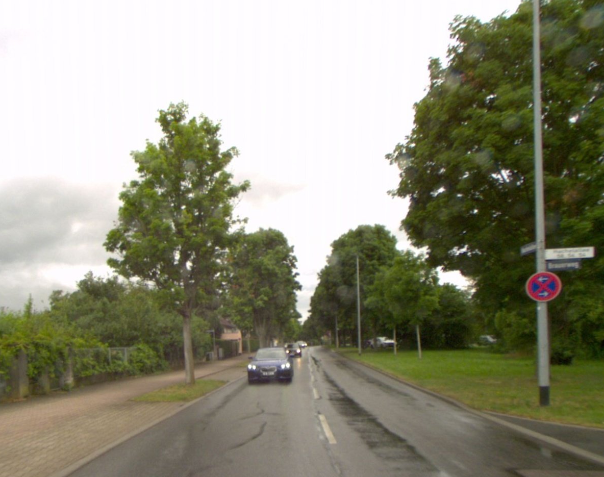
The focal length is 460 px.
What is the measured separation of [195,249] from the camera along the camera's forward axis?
15.3 m

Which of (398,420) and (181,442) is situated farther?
(398,420)

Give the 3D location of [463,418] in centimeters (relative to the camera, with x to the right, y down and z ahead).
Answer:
(348, 388, 1022)

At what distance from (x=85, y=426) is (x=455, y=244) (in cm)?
1018

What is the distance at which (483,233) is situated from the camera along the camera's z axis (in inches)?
510

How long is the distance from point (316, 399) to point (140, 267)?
771 cm

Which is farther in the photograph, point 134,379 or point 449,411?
point 134,379

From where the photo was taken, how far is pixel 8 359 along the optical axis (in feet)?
37.1

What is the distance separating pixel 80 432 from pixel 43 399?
592 cm

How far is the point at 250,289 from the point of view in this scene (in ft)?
139

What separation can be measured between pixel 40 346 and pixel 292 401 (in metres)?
8.09

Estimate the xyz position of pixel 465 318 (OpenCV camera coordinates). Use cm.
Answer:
(1568, 809, 4865)

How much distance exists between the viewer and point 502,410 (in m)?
10.5

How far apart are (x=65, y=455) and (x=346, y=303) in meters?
43.7

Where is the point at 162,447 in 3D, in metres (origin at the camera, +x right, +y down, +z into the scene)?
(-2.34, 3.45, 7.09)

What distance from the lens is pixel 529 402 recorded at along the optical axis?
11.2m

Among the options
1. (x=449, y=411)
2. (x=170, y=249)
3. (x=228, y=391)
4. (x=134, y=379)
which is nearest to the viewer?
(x=449, y=411)

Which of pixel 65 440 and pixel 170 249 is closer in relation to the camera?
pixel 65 440

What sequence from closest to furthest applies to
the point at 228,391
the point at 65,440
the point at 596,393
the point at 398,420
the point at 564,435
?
the point at 65,440 → the point at 564,435 → the point at 398,420 → the point at 596,393 → the point at 228,391

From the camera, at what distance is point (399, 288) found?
92.4 feet

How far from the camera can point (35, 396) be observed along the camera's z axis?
12.4 m

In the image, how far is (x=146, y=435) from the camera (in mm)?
7892

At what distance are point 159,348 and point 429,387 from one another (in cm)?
1571
